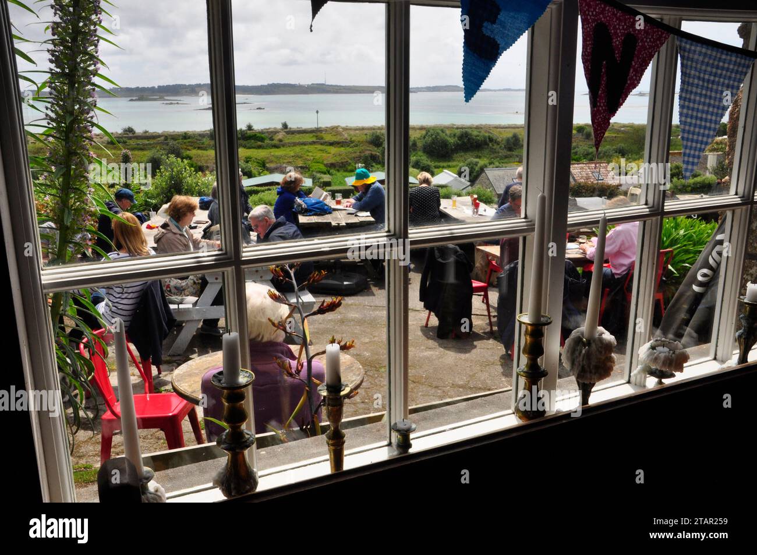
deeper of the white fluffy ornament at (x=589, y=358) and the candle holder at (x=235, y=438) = The white fluffy ornament.
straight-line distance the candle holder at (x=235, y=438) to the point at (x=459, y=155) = 2 ft.
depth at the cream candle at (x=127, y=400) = 4 ft.
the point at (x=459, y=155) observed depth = 5 ft.
